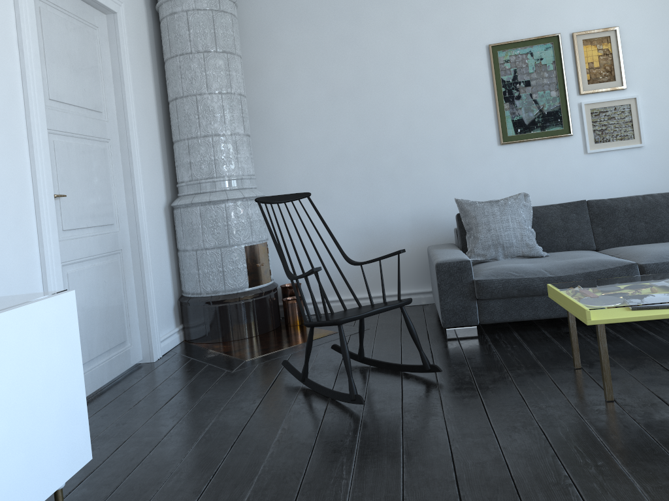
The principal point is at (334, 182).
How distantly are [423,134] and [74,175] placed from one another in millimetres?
2645

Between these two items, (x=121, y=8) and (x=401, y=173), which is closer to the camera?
(x=121, y=8)

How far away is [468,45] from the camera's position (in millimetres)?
4659

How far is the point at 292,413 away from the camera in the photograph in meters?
2.61

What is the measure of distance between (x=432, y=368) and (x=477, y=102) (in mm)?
2469

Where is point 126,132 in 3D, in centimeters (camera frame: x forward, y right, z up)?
(385, -139, 33)

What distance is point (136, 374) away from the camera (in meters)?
3.57

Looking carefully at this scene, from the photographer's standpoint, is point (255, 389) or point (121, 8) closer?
point (255, 389)

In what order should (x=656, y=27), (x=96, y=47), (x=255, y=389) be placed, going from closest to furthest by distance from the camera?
(x=255, y=389)
(x=96, y=47)
(x=656, y=27)

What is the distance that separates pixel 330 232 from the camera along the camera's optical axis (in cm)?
334

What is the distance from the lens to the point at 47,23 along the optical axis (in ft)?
10.4

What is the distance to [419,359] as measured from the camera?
10.5 feet

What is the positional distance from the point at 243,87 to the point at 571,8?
2.68m

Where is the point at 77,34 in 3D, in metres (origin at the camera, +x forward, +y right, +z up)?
(3.48, -1.56, 0.90)

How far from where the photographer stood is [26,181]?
2.76 metres

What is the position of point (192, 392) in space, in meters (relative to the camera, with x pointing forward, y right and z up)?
(3.08, -0.76, -1.13)

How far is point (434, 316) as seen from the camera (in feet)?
13.8

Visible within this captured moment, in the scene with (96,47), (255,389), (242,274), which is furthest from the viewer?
(242,274)

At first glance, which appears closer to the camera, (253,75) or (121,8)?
(121,8)

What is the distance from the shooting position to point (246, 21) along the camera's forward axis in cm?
487

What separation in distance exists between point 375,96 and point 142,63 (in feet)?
6.03

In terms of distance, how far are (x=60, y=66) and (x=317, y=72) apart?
2.10 m

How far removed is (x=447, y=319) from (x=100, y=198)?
225 centimetres
